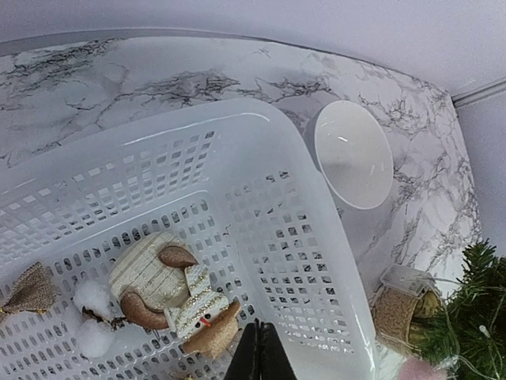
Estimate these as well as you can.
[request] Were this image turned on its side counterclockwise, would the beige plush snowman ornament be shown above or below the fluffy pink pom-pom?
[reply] below
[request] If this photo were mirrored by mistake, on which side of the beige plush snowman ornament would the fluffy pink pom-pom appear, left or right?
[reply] left
